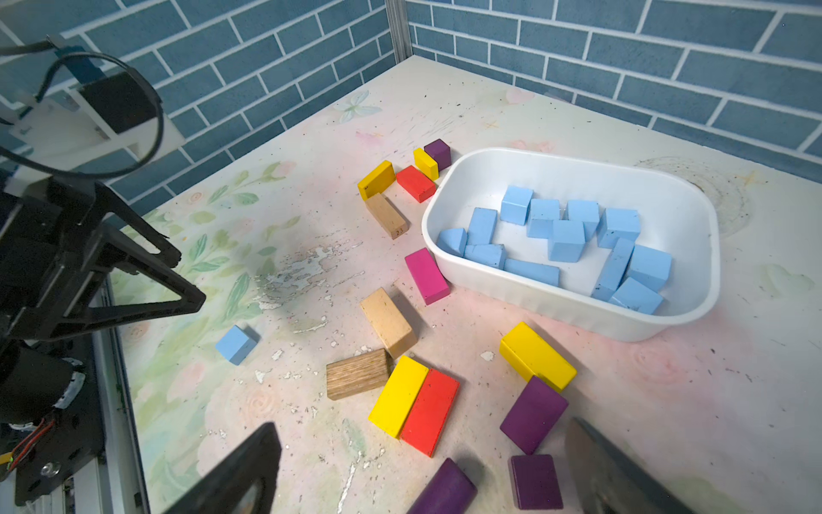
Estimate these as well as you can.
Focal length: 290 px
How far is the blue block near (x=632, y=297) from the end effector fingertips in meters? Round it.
0.25m
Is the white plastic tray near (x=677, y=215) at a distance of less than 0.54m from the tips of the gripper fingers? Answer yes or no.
yes
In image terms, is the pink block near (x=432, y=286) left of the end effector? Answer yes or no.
no
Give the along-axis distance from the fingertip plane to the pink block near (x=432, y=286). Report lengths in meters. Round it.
0.21m
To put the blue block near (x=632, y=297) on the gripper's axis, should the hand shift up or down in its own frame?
down
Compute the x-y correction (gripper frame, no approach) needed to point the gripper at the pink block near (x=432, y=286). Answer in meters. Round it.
right: 0.02m, then down: 0.07m
